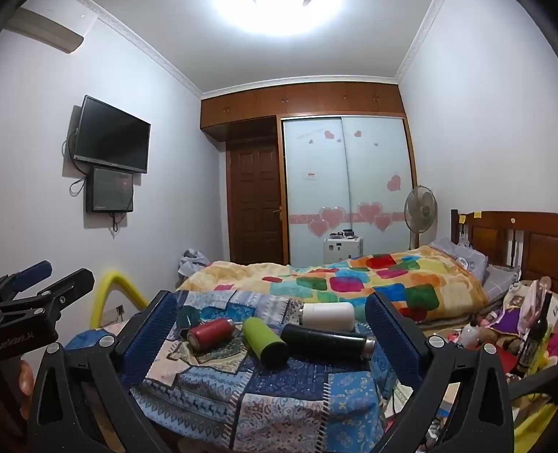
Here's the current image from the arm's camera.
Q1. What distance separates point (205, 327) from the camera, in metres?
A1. 0.477 m.

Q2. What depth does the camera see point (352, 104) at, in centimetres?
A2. 225.6 cm.

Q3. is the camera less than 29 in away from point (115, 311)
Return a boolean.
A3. False

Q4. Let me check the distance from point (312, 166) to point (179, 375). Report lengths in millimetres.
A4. 2359 mm.

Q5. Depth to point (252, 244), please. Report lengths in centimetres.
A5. 319.9 cm.

